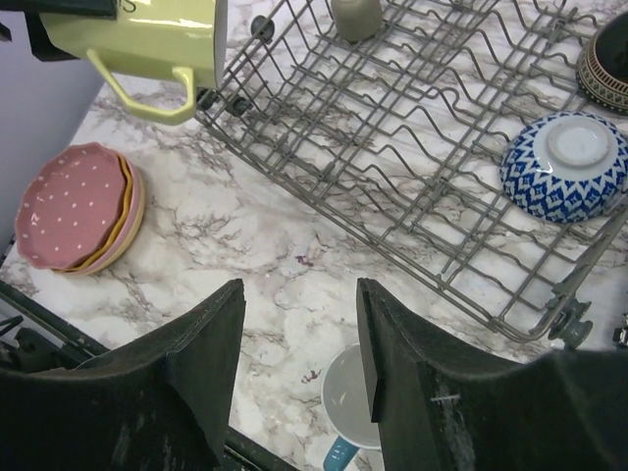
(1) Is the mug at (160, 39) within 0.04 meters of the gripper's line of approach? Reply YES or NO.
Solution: NO.
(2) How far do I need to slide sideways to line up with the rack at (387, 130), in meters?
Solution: 0.097 meters right.
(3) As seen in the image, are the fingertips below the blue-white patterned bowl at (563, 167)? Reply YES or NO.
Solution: YES.
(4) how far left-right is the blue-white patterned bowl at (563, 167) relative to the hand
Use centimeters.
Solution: 23.5 centimeters right.
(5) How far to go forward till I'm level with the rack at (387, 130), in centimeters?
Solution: ~33.9 centimeters.
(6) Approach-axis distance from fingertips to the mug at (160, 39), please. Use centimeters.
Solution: ~17.3 centimeters.
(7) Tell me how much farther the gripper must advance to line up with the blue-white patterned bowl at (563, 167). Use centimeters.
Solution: ~19.5 centimeters.
